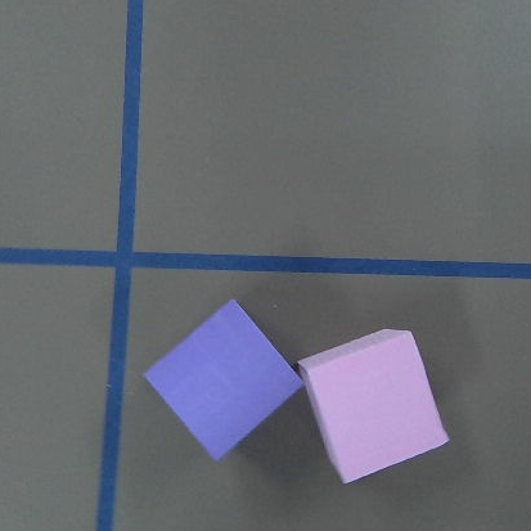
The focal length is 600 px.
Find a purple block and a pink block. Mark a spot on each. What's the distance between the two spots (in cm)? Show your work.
Purple block: pixel (225, 378), depth ≈ 28.4 cm
Pink block: pixel (368, 385), depth ≈ 28.3 cm
Gap across the image ≈ 6.8 cm
Depth gap = 28.4 - 28.3 = 0.1 cm
Total distance = √(gap across the image² + depth gap²) = √(6.8² + 0.1²) = 6.8 cm
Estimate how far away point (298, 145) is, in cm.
36.1
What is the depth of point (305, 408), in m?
0.352
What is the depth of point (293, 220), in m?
0.358
